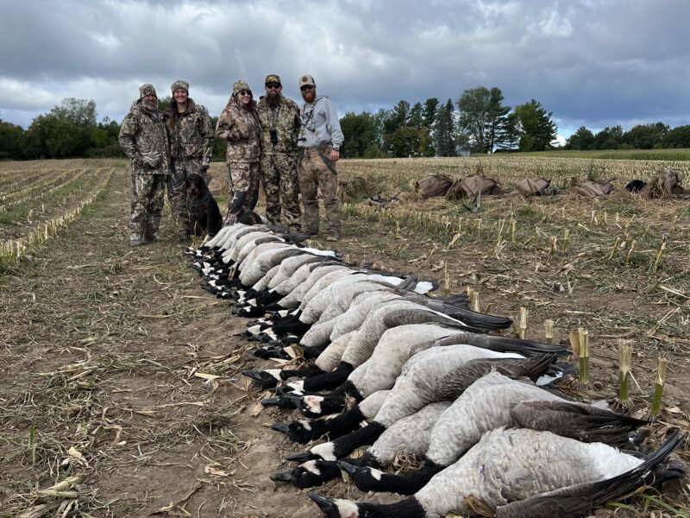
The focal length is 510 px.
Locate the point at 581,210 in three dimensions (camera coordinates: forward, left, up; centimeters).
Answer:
(980, -455, 94)

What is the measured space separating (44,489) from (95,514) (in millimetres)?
338

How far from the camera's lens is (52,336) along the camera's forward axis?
448cm

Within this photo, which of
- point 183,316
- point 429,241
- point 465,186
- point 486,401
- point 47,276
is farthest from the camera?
point 465,186

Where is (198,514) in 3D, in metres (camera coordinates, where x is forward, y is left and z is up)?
(2.34, 0.67, -1.17)

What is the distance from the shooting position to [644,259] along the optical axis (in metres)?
5.82

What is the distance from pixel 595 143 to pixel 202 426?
78847 mm

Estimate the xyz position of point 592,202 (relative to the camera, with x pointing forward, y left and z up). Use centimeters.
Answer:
(1050, -509, 116)

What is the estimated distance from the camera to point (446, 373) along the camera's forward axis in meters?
2.47

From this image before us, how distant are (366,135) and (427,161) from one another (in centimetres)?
4827

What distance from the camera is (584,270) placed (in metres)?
5.75

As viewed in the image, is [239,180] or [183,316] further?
[239,180]

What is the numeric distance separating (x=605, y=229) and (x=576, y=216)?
1.36m

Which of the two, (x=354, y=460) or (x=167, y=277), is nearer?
(x=354, y=460)

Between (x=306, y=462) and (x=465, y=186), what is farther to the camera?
(x=465, y=186)

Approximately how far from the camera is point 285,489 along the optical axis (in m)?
2.43

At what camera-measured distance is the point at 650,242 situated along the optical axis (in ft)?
22.3

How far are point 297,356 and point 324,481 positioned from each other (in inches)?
56.5

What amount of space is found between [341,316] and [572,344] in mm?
1486

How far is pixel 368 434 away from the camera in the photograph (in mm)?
2504

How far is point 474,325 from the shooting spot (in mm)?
3334

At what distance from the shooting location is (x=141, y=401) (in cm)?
341

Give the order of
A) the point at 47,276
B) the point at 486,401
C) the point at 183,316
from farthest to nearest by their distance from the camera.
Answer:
the point at 47,276 > the point at 183,316 > the point at 486,401
